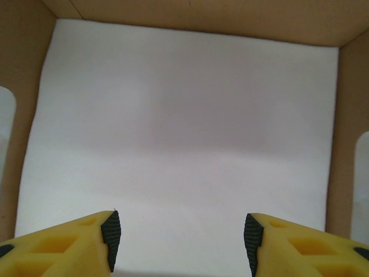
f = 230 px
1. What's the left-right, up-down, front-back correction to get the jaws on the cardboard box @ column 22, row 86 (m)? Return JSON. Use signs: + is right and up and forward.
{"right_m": -0.101, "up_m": 0.040, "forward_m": 0.073}
